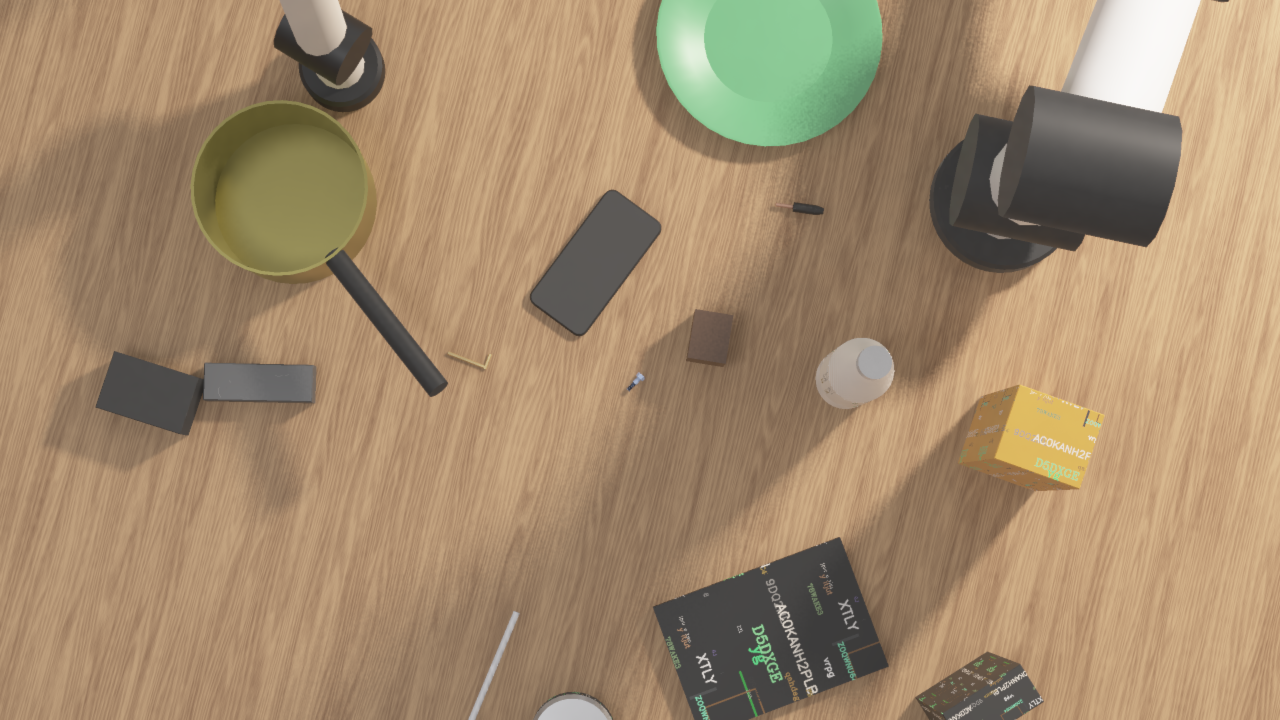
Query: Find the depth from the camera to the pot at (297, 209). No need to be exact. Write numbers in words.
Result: Two hundred two centimetres.
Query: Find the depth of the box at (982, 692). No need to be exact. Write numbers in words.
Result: One hundred eighty-three centimetres.
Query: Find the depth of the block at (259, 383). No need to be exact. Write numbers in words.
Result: One hundred ninety-nine centimetres.
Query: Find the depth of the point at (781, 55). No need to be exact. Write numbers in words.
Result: Two hundred four centimetres.
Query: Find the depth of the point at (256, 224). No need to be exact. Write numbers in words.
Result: Two hundred two centimetres.
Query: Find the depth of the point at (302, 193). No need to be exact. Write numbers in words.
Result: Two hundred two centimetres.
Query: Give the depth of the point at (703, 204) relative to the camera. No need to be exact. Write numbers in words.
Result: Two hundred three centimetres.
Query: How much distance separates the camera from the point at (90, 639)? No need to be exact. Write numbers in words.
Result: One hundred ninety-nine centimetres.
